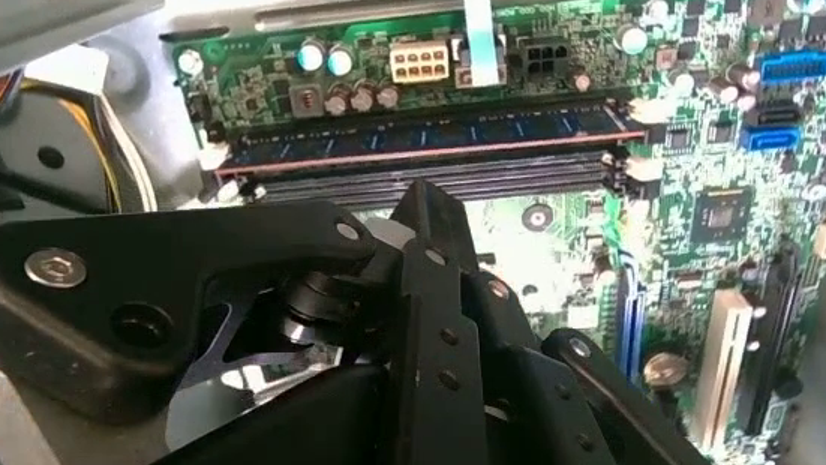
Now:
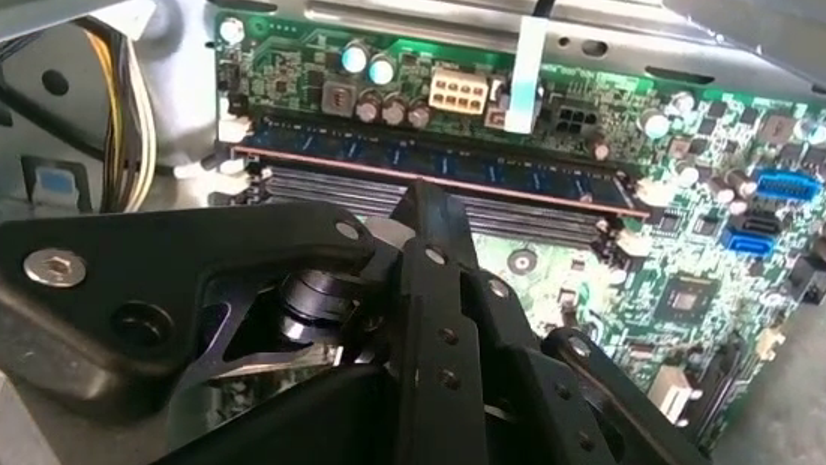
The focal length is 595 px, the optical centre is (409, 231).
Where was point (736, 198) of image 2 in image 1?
[741, 93]
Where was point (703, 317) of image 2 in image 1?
[745, 229]
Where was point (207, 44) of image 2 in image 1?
[174, 83]
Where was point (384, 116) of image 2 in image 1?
[353, 105]
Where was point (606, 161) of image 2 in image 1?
[591, 91]
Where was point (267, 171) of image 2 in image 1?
[260, 190]
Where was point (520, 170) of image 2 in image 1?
[503, 123]
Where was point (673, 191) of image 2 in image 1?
[674, 104]
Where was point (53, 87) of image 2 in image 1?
[50, 162]
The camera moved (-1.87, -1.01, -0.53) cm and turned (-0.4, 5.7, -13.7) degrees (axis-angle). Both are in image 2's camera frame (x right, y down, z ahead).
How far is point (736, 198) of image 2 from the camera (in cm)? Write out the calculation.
Match in image 1: (741, 93)
Lens distortion: small
Without the rotation = (741, 93) rotated by (0.4, -5.7, 13.7) degrees = (690, 167)
Shift in x = 690 - 736 = -46 px
Pixels from centre = 690 - 409 = 281 px
Depth = (focal length * move right - pixels from centre * move ahead) / shift = (595 * (-1.87) - 281 * (-0.53)) / (-46) = (-1112.65 - (-148.93)) / (-46) = -963.72 / (-46) = 21.0 cm
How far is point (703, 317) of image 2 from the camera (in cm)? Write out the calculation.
Match in image 1: (745, 229)
Lens distortion: small
Without the rotation = (745, 229) rotated by (0.4, -5.7, 13.7) degrees = (663, 294)
Shift in x = 663 - 703 = -40 px
Pixels from centre = 663 - 409 = 254 px
Depth = (focal length * move right - pixels from centre * move ahead) / shift = (595 * (-1.87) - 254 * (-0.53)) / (-40) = (-1112.65 - (-134.62)) / (-40) = -978.03 / (-40) = 24.5 cm
